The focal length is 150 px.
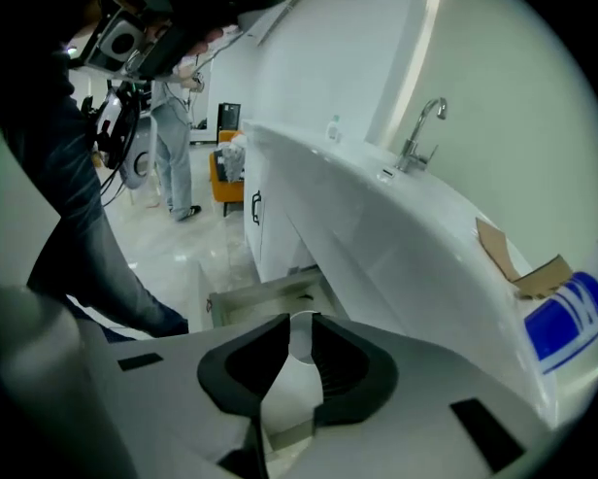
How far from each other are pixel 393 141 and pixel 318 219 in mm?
775

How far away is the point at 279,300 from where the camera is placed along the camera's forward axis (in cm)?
29.4

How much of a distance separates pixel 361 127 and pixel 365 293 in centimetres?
76.6

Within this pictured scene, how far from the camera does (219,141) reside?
2.045 m

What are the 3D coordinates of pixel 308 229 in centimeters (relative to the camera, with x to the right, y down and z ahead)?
(1.4, -1.5, 21.9)

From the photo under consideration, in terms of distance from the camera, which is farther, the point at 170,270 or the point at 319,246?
the point at 170,270

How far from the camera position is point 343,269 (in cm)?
15.8

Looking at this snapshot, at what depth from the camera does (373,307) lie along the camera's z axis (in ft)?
0.397

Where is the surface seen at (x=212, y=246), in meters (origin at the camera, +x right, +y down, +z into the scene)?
(-0.670, 0.051, 1.021)

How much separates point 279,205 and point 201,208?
53.60 inches

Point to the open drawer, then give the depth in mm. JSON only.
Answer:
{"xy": [258, 288], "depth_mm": 250}

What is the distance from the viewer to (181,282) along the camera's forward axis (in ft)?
2.569

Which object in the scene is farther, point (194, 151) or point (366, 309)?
point (194, 151)

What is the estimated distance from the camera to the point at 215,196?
3.513ft

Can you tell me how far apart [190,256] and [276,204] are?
3.177 feet

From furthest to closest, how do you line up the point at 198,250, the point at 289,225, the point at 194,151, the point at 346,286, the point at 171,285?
the point at 194,151 > the point at 198,250 > the point at 171,285 > the point at 289,225 > the point at 346,286

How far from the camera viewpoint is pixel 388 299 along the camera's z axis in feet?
0.340

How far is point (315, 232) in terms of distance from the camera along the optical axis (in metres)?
0.202
